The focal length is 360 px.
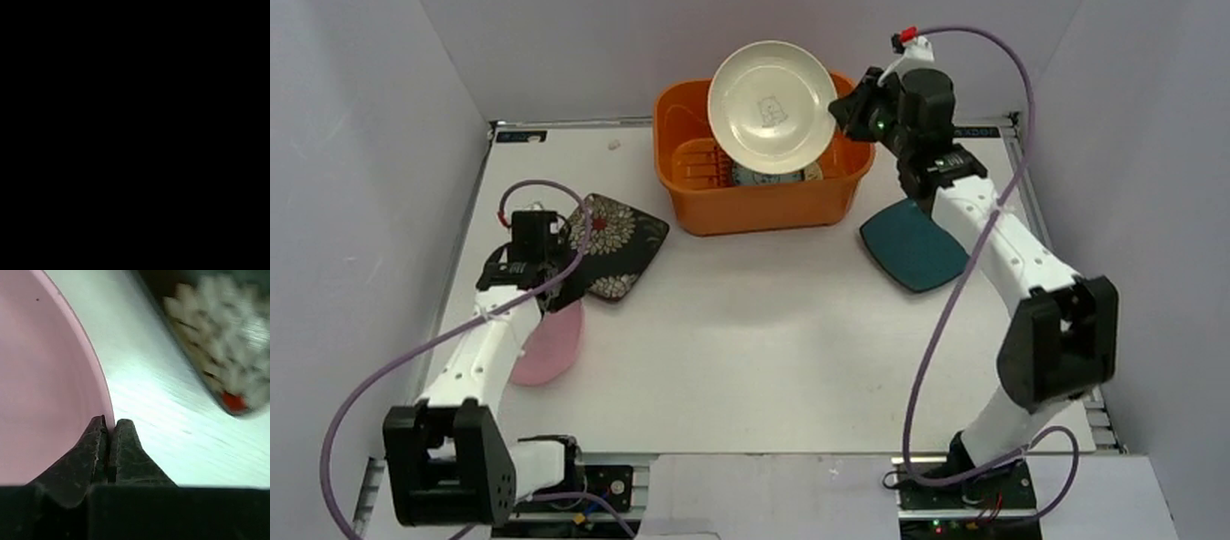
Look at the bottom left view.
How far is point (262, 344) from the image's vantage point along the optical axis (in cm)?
19.2

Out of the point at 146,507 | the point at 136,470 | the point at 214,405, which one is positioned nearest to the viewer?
the point at 146,507

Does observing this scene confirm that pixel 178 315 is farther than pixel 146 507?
Yes

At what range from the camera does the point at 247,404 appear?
0.190 metres

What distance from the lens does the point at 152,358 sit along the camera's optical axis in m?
0.203

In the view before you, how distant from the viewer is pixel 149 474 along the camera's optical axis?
8.9 cm

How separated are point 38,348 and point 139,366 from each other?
66 mm

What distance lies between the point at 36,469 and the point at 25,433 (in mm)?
19

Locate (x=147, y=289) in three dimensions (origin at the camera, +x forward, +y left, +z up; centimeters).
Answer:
(16.4, -0.6, 5.4)

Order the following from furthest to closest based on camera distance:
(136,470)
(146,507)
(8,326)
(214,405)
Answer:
(214,405), (8,326), (136,470), (146,507)

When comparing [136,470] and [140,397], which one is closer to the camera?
[136,470]

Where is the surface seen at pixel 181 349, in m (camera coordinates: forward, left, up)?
(0.176, -0.023, 0.027)

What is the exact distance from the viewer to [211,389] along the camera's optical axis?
183 millimetres

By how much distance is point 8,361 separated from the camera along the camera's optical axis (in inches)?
6.30

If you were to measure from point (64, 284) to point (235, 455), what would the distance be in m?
0.151

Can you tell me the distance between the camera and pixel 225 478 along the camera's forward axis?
24.4 centimetres

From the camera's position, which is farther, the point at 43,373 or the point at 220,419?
the point at 220,419

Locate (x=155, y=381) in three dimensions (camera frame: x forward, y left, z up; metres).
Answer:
(0.209, -0.012, 0.014)

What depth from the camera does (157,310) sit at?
16.8 cm

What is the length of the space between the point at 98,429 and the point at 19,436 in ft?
0.207

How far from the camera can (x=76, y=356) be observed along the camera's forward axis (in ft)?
0.483

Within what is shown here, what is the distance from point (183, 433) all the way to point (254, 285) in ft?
0.315

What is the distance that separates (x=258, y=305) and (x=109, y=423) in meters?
0.109
